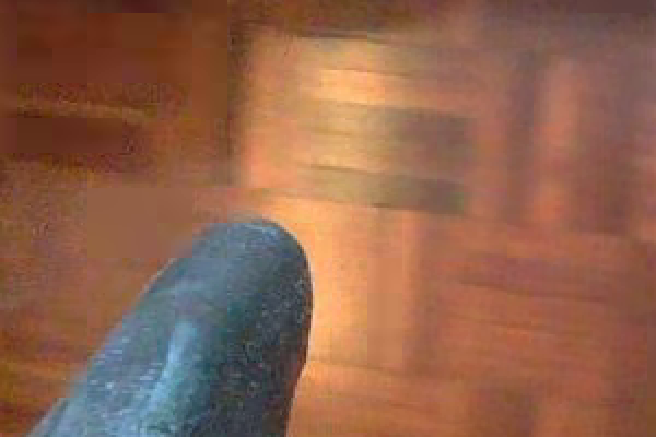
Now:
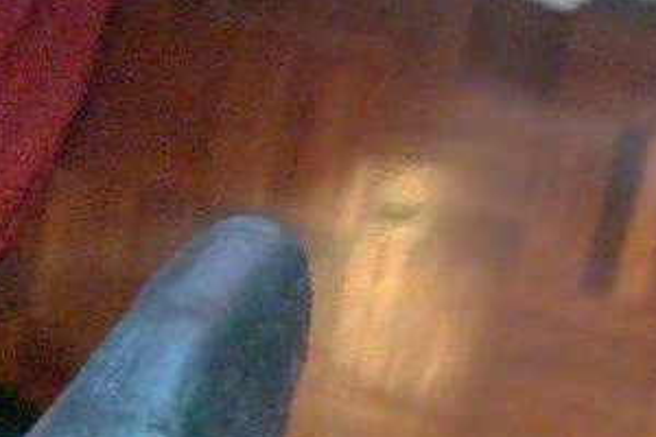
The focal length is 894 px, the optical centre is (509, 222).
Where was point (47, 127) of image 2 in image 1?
out of view
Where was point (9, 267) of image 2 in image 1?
out of view
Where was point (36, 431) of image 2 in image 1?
on the gripper
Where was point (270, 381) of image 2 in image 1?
on the gripper
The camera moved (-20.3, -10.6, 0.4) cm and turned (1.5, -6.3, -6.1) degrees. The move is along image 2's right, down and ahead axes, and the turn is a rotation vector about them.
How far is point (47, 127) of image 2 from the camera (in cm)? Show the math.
Same point in image 1: out of view, so can't triangulate
Depth ≈ 64.9 cm
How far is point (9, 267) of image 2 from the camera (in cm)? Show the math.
Same point in image 1: out of view, so can't triangulate
Depth ≈ 75.5 cm
